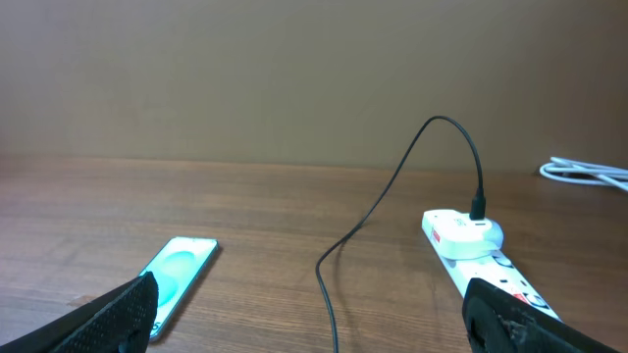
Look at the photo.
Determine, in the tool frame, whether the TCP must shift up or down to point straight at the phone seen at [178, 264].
Down.
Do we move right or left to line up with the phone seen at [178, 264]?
Left.
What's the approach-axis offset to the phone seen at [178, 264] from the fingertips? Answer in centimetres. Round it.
Approx. 22 cm.
